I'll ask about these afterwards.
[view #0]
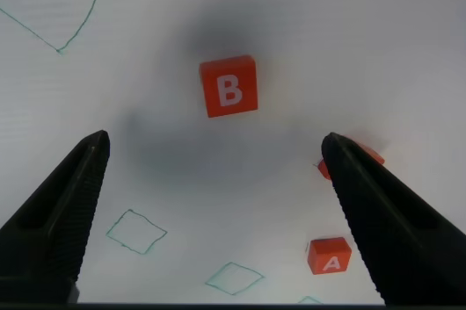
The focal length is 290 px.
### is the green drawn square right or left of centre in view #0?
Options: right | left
left

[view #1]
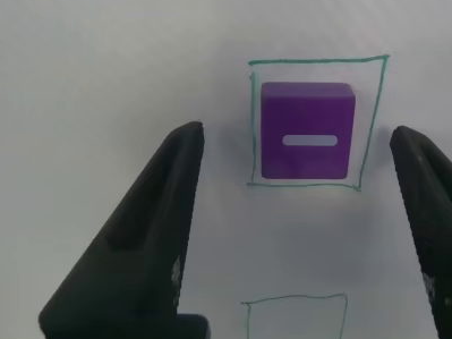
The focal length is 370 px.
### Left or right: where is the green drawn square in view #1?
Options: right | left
right

